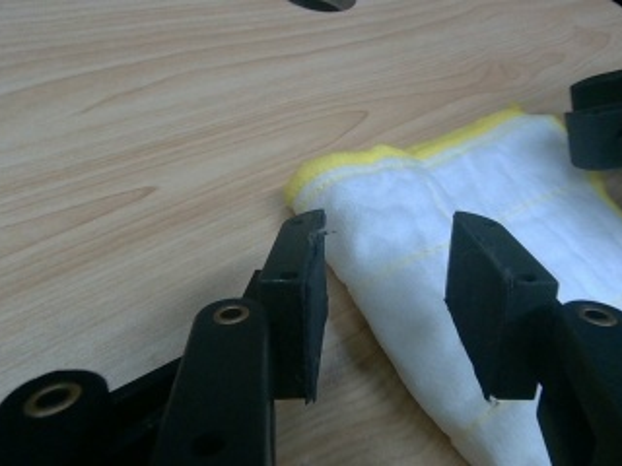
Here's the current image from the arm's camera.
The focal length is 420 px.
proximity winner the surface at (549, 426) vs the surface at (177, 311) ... The surface at (549, 426)
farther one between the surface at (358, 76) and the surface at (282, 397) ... The surface at (358, 76)
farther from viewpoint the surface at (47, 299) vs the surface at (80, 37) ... The surface at (80, 37)
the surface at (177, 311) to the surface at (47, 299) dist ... 3.5 centimeters
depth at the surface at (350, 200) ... 12.6 centimeters
